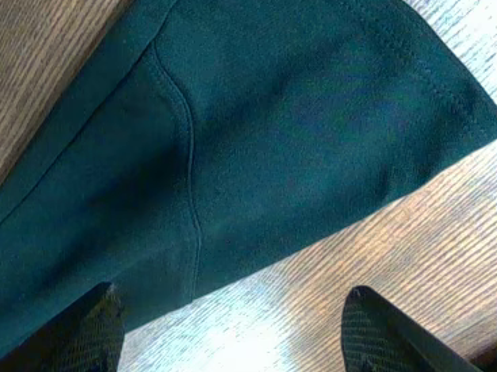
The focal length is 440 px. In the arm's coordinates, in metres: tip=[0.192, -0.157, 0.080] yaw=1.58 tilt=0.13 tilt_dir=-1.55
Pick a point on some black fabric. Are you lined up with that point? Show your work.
Black fabric: at (270, 104)
Spot straight below the gripper: (262, 139)
Error right in the picture ≈ 0.003 m
Error up in the picture ≈ 0.015 m
Picture right, in the arm's axes = (cos(yaw), sin(yaw)) = (cos(1.58), sin(1.58)) = (-0.009, 1.000)
Picture up, in the arm's axes = (-sin(yaw), cos(yaw)) = (-1.000, -0.009)
Move = error right × picture right + error up × picture up = 0.003 × (-0.009, 1.000) + 0.015 × (-1.000, -0.009) = (-0.015, 0.003) m
Target = tip + move = (0.192, -0.157) + (-0.015, 0.003) = (0.177, -0.154) m
Length of the move = √((-0.015)² + 0.003²) = 0.015 m
Lined up (within 0.02 m)? 0.015 < 0.02, so yes
